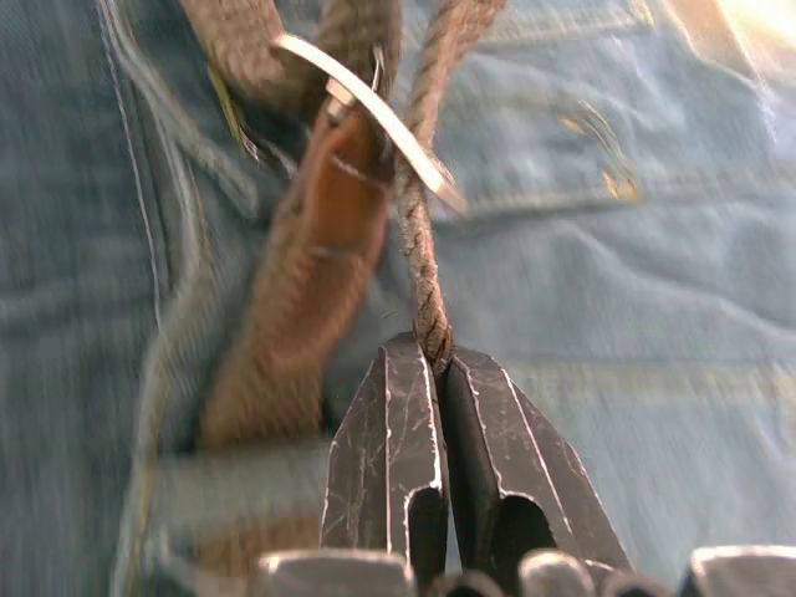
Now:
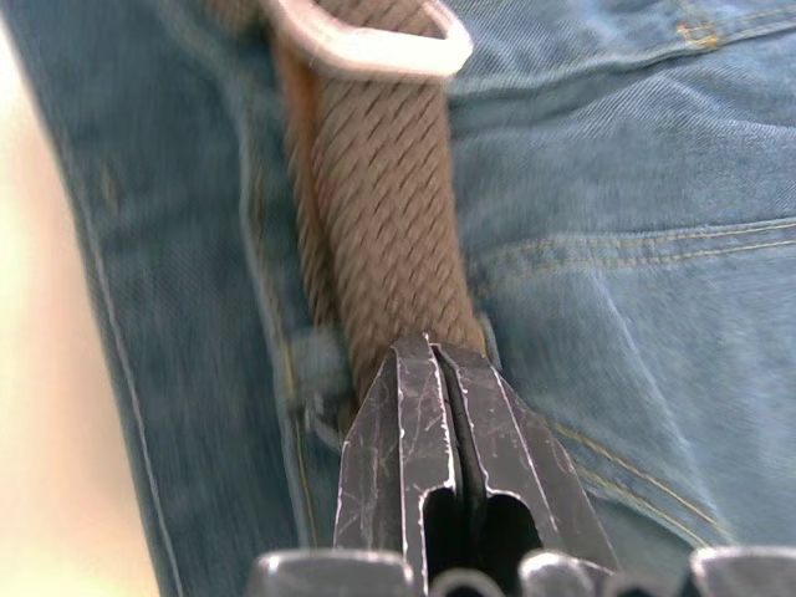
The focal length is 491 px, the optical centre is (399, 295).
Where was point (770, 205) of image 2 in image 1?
[653, 355]
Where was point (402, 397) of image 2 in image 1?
on the gripper
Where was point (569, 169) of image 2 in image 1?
[468, 303]
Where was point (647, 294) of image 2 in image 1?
hidden
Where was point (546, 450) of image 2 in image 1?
on the gripper
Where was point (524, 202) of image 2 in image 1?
hidden
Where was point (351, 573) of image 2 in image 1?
on the gripper
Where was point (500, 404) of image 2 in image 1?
on the gripper
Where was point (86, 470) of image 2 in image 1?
out of view
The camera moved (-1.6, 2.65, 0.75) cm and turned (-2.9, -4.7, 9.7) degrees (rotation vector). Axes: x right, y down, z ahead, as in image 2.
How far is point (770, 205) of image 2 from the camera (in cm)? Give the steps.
Same point in image 1: (653, 355)
Lens distortion: small
Without the rotation = (653, 355) rotated by (2.9, 4.7, -9.7) degrees = (710, 283)
Shift in y = 283 - 205 = 78 px
Pixels from centre = 283 - 295 = -12 px
Depth = (focal length * move down - pixels from centre * move ahead) / shift = (491 * 2.65 - (-12) * 0.75) / 78 = (1301.15 - (-9)) / 78 = 1310.15 / 78 = 16.8 cm
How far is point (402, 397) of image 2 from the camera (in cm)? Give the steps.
Same point in image 1: it moves with the camera, so can't triangulate
Estimated depth ~ 7.0 cm
